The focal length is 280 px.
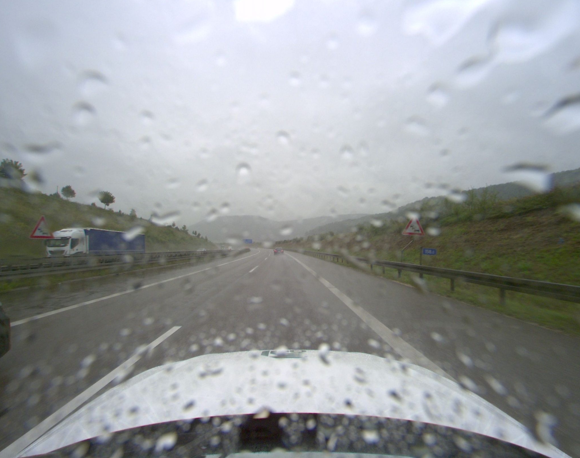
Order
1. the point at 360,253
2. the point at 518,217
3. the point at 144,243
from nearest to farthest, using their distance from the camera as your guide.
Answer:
the point at 518,217, the point at 360,253, the point at 144,243

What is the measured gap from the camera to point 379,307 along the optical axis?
22.0ft

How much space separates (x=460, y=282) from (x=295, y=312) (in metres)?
7.72

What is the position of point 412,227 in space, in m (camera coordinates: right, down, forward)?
(5.54, -0.04, 12.88)

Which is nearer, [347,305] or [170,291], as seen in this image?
[347,305]

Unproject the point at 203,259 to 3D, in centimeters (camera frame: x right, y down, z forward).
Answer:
(-1166, 402, 3609)

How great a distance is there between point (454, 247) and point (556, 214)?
16.1 ft

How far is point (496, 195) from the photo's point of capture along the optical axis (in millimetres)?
19596

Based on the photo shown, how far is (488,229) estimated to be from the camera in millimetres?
16464

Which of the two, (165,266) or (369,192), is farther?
(165,266)

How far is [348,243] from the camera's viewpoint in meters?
48.5

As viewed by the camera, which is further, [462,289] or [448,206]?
[448,206]

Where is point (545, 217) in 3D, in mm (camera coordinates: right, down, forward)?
(12033, -497, 13619)

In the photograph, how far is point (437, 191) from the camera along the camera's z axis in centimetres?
1283

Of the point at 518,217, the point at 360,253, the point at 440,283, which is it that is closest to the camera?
the point at 440,283

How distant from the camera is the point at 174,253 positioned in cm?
2660

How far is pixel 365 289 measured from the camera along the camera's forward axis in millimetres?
9705

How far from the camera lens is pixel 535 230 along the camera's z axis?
12.9m

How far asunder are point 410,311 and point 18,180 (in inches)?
627

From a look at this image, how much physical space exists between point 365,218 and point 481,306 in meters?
7.26

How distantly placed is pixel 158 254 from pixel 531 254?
24178 mm

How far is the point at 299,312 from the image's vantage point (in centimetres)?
634

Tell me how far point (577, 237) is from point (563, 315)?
23.3 feet
